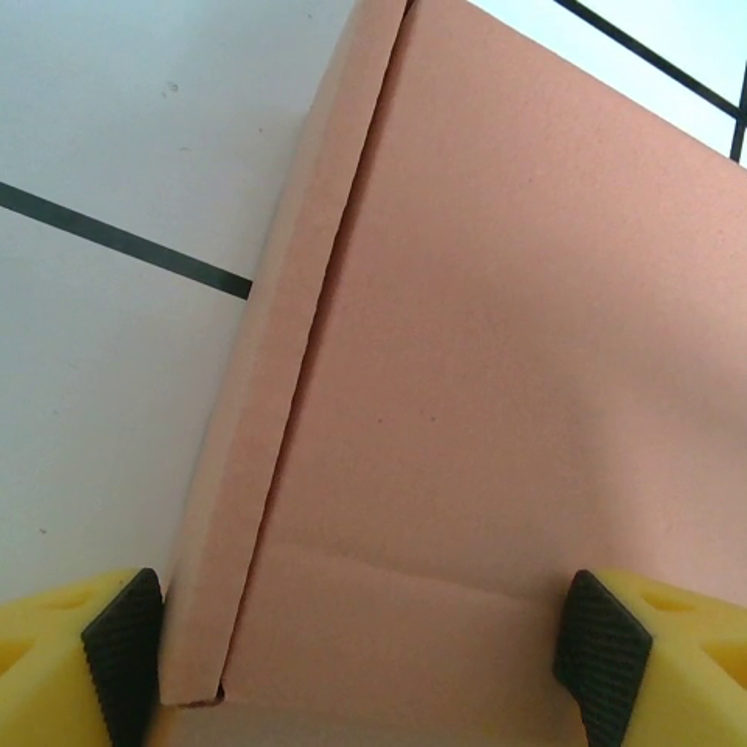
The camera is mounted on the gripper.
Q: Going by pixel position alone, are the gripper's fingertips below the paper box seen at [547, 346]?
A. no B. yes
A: B. yes
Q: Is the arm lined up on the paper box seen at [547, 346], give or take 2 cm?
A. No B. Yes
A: A. No
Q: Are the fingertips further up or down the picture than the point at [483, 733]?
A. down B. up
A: B. up
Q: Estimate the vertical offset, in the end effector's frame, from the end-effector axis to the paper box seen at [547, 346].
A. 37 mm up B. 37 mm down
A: A. 37 mm up
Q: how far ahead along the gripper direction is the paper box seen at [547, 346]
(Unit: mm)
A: 12 mm
